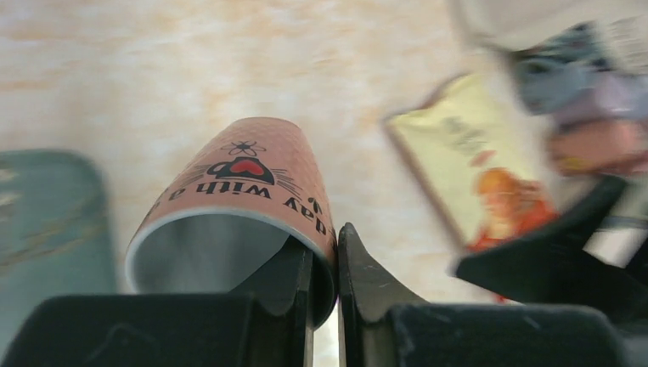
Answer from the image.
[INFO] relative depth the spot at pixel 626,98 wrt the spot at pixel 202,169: 46.3 cm
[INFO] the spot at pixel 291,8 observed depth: 47.5 cm
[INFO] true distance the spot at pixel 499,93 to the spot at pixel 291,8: 36.0 cm
